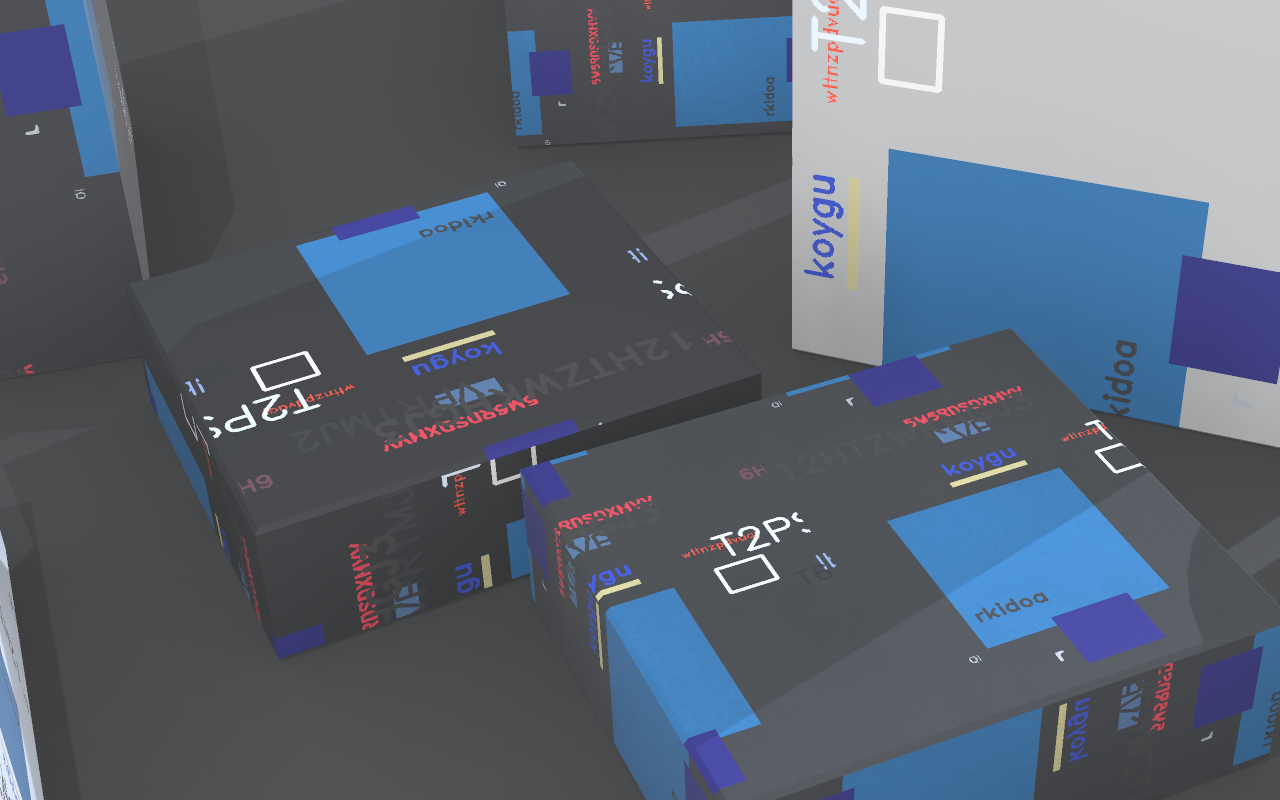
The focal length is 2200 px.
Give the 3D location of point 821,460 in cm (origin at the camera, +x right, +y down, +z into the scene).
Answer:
(2.7, 0.9, 32.6)

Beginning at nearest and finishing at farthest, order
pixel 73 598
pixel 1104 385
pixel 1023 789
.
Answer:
pixel 1023 789, pixel 73 598, pixel 1104 385

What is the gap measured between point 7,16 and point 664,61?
13.8cm

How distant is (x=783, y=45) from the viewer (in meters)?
0.443

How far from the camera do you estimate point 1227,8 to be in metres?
0.325

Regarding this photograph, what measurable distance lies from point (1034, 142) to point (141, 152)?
0.657 feet

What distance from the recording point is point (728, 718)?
0.934 ft

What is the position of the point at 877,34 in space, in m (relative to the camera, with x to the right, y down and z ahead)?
(0.038, -0.058, 0.350)

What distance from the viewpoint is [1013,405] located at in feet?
1.098

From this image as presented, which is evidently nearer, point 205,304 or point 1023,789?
point 1023,789

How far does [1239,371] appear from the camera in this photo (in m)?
0.361

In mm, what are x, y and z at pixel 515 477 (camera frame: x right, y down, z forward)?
(-19, 12, 337)

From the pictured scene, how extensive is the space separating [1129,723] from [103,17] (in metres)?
0.244

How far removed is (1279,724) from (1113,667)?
43 mm

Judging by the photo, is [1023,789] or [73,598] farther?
[73,598]

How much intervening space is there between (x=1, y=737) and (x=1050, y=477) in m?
0.150

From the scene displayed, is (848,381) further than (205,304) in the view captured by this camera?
No

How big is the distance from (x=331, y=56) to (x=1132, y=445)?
0.693ft

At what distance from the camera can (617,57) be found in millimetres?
443

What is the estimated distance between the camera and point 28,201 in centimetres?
37.8

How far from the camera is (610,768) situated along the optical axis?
0.316 meters

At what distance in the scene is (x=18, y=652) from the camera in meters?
0.333

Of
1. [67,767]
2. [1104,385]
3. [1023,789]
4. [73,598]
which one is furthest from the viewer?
[1104,385]
